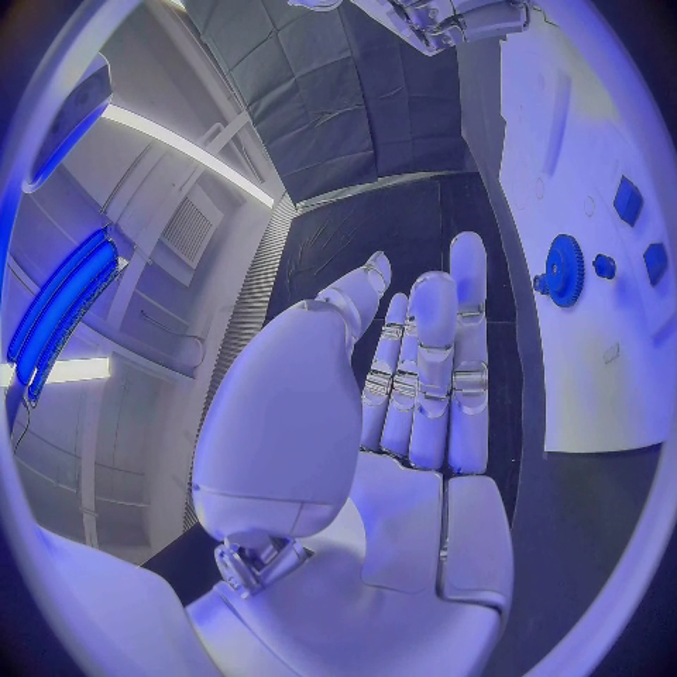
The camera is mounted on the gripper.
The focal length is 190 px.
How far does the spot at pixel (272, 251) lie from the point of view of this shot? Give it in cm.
about 131.8 centimetres

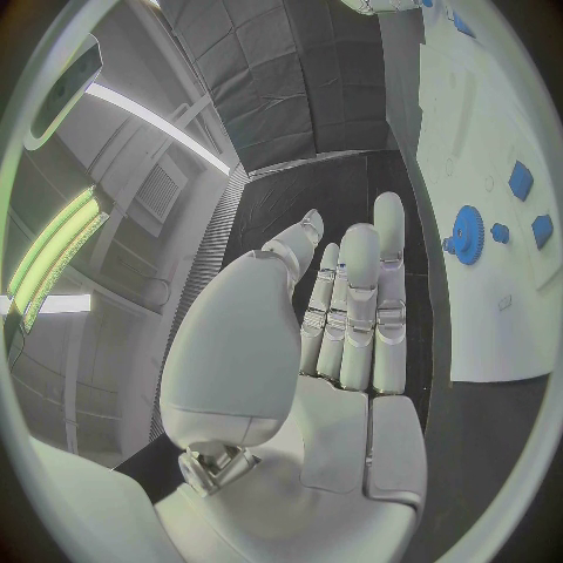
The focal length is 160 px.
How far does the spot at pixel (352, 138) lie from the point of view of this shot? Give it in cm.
about 94.0 centimetres

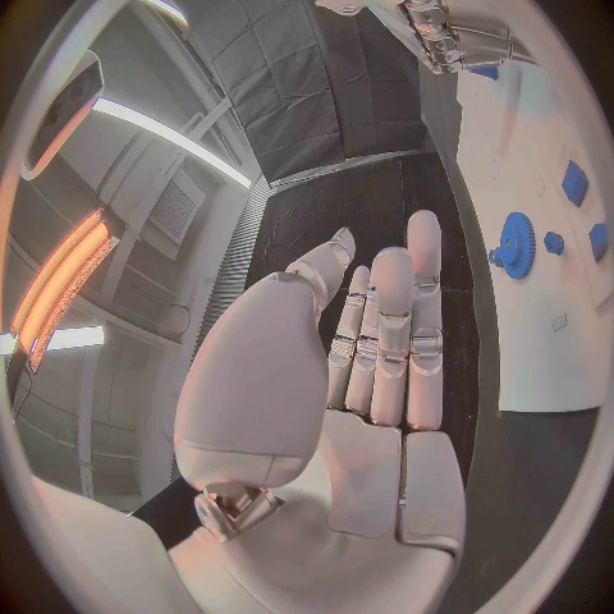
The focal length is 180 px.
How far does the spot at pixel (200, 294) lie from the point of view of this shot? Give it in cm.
about 138.4 centimetres

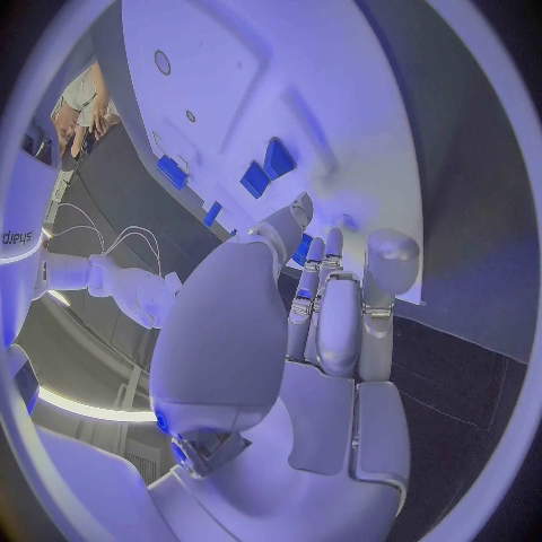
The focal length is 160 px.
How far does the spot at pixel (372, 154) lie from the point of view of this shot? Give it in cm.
about 6.6 centimetres

